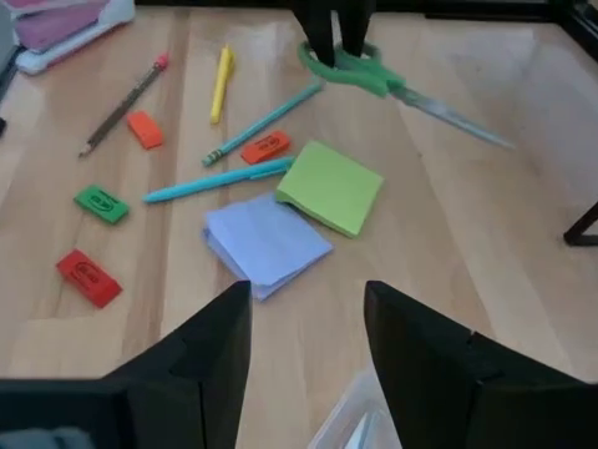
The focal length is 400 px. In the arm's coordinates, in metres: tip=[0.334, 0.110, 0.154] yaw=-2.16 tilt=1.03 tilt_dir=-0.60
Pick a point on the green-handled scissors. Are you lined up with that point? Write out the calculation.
Green-handled scissors: pixel (361, 72)
Where the gripper would land if it went straight down: (280, 430)
Offset right in the picture ~ 0.060 m
Offset up in the picture ~ 0.224 m
Picture right, in the arm's axes = (cos(yaw), sin(yaw)) = (cos(-2.16), sin(-2.16)) = (-0.556, -0.831)
Picture up, in the arm's axes = (-sin(yaw), cos(yaw)) = (0.831, -0.556)
Move = offset right * picture right + offset up * picture up = 0.060 * (-0.556, -0.831) + 0.224 * (0.831, -0.556) = (0.153, -0.174) m
Goal = tip + move = (0.334, 0.110) + (0.153, -0.174) = (0.487, -0.064) m
Length of the move = sqrt(0.153**2 + (-0.174)**2) = 0.232 m
Lined up (within 0.02 m)? 0.232 >= 0.02, so no
